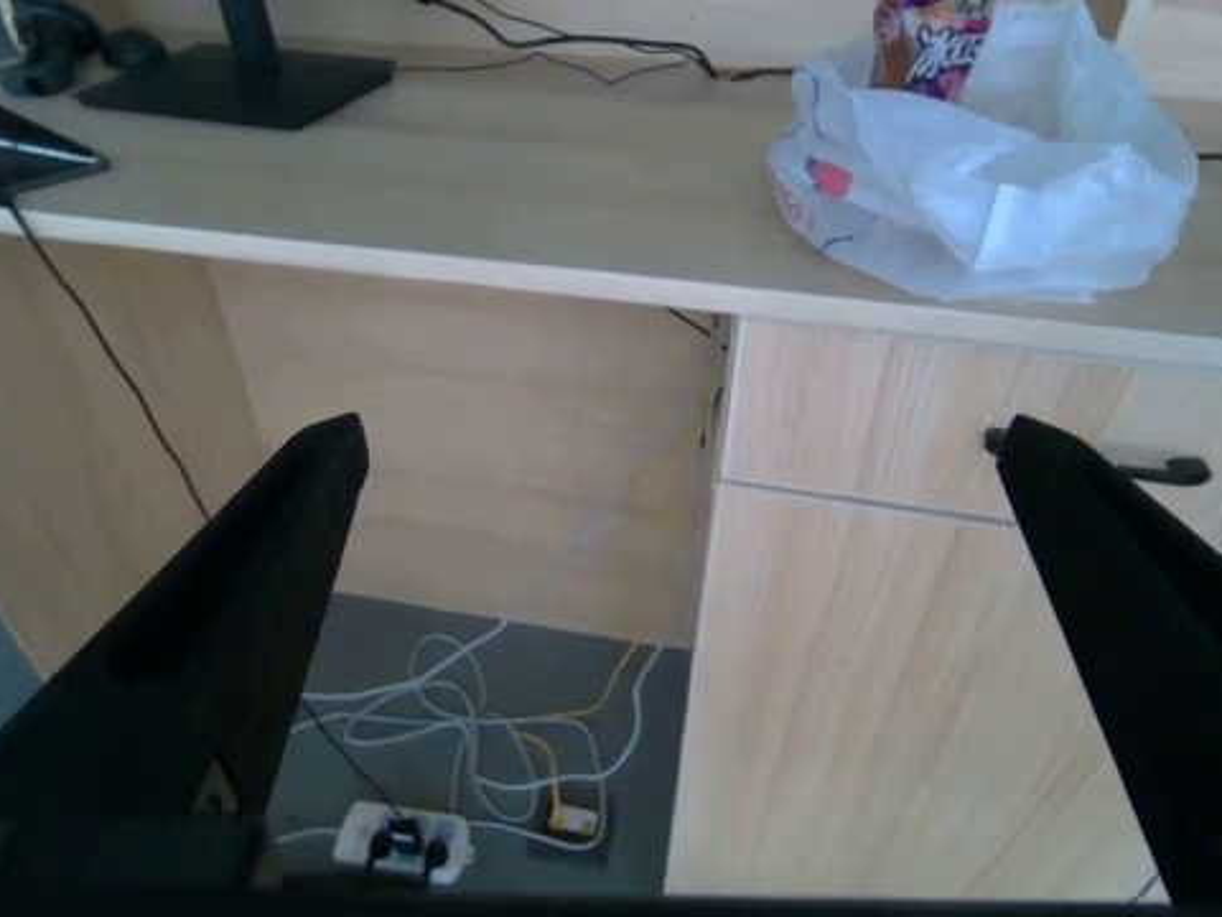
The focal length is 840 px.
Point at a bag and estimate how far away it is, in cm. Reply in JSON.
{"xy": [986, 166], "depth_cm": 37.4}
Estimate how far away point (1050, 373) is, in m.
0.44
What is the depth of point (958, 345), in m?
0.44
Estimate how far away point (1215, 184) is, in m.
0.57
